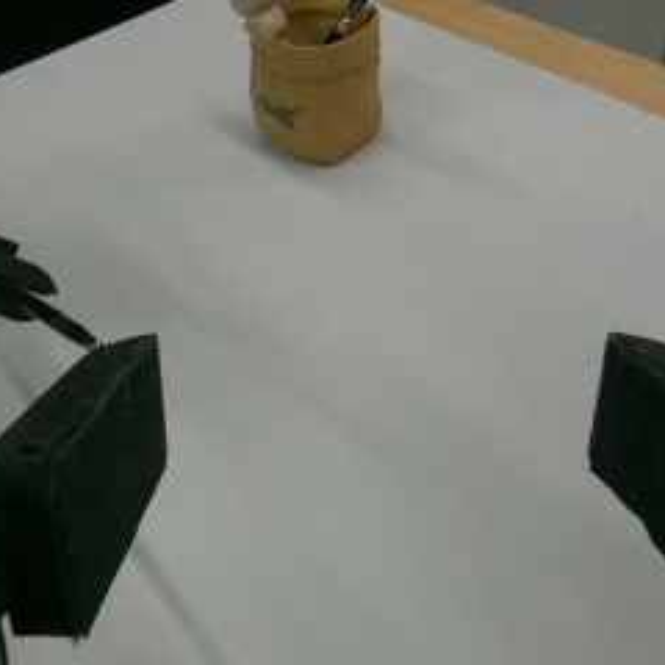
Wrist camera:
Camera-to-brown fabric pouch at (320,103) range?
344 mm.
